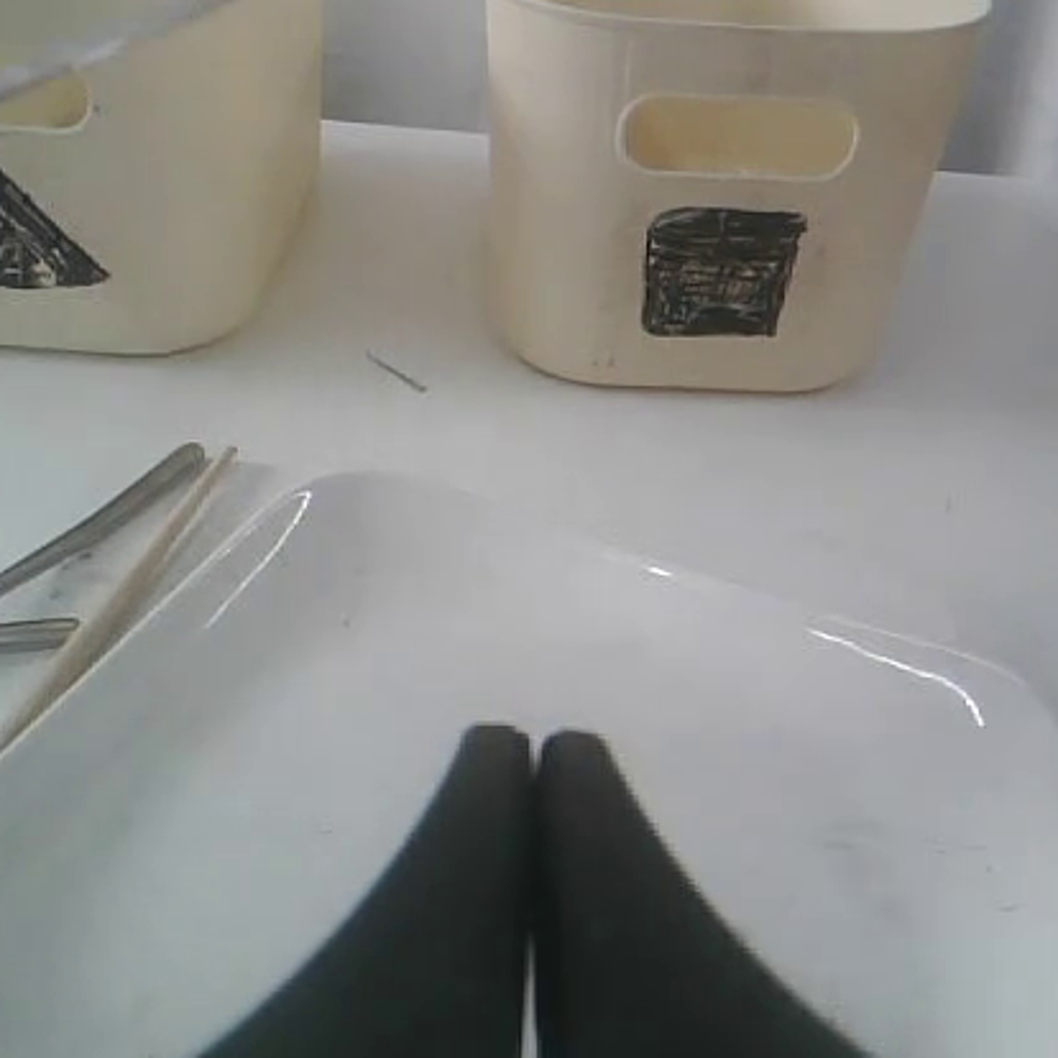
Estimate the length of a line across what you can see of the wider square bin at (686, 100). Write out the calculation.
Real size ≈ 16.2 cm
Edges: (494, 153), (941, 153)
Apparent size = 941 − 494 = 447 px
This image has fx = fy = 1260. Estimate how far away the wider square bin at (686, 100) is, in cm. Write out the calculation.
Distance from the camera = focal length × real size / apparent size = 1260 × 16.2 / 447 = 45.7 cm
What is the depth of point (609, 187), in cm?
45.3
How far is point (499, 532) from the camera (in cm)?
41.1
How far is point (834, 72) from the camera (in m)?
0.421
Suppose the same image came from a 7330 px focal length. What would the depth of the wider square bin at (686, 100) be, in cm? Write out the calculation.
Distance from the camera = focal length × real size / apparent size = 7330 × 16.2 / 447 = 265.7 cm
